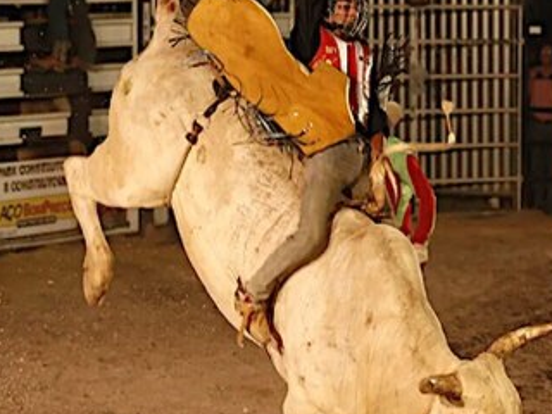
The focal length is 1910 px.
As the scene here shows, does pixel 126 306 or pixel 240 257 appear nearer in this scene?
pixel 240 257

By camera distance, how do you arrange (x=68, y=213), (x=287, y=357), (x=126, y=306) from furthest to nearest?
1. (x=68, y=213)
2. (x=126, y=306)
3. (x=287, y=357)

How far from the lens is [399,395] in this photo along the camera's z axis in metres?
6.38

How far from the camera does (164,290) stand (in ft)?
42.3

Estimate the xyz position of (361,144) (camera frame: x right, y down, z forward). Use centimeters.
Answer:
(33, -24, 731)

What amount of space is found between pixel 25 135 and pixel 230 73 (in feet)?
22.4

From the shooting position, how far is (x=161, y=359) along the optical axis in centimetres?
1091

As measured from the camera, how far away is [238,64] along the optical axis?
762 centimetres

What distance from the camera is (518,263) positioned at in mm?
13885

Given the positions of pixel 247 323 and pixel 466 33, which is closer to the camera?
pixel 247 323

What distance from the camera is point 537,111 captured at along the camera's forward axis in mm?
16742

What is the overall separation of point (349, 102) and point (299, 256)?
96cm

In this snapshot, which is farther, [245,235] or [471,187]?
[471,187]

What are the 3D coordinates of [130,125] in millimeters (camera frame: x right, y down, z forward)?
(-603, -340, 7965)

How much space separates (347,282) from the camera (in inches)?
264

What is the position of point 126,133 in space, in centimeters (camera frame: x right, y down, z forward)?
(-62, -31, 800)

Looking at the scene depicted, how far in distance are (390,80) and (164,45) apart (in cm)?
102

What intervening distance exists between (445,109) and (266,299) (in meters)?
1.01

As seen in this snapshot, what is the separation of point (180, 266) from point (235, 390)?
3667 mm

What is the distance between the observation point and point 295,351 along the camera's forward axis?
22.5ft

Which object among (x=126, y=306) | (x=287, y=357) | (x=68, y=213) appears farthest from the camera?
(x=68, y=213)

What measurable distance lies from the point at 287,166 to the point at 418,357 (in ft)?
4.15

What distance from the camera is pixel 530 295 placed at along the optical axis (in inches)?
499
